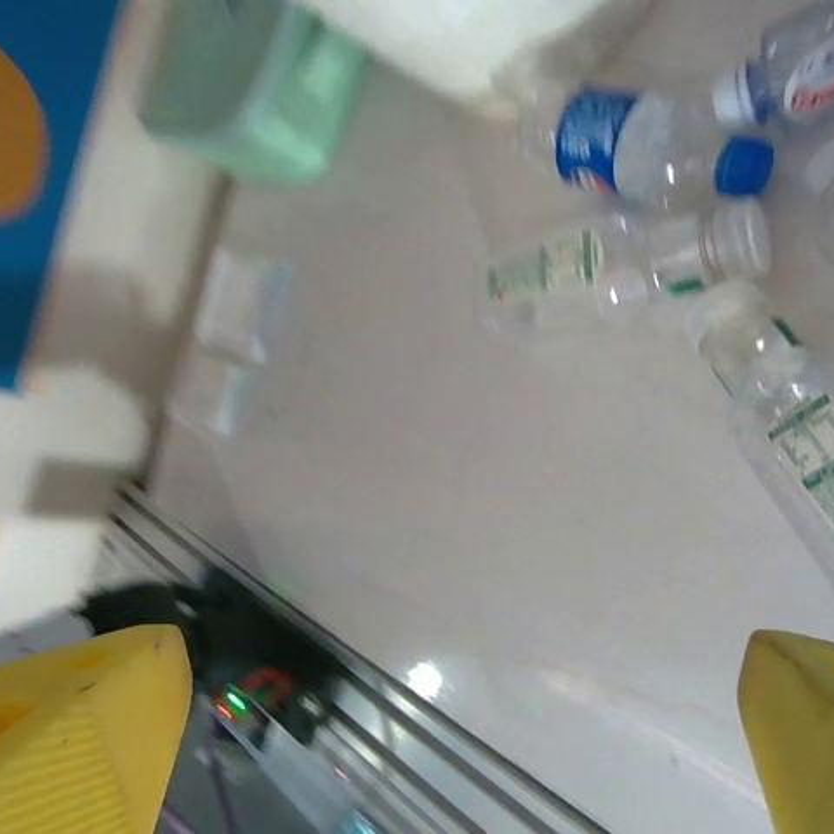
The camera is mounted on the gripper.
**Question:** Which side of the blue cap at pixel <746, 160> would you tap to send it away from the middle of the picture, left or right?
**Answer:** left

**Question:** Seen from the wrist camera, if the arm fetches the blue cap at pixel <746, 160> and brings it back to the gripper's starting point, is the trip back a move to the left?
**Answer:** yes

